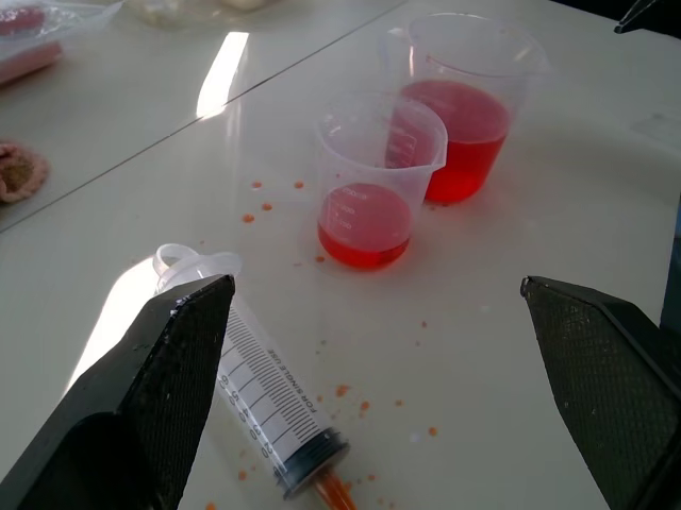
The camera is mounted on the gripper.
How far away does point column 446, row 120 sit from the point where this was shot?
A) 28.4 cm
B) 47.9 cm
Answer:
A) 28.4 cm
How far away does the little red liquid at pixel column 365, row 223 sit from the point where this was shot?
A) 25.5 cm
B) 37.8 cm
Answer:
A) 25.5 cm
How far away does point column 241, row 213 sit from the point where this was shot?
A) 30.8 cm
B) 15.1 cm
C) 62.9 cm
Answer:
A) 30.8 cm
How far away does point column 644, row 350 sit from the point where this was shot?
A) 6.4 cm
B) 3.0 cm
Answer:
A) 6.4 cm
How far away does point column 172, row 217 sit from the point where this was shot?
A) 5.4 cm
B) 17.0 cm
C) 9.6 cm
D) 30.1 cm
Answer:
D) 30.1 cm
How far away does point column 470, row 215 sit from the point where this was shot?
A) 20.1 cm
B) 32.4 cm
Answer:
B) 32.4 cm
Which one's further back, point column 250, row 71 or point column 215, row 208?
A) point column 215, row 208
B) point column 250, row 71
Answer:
B) point column 250, row 71
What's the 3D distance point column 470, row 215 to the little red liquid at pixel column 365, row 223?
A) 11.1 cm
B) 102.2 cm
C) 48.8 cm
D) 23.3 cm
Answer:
A) 11.1 cm
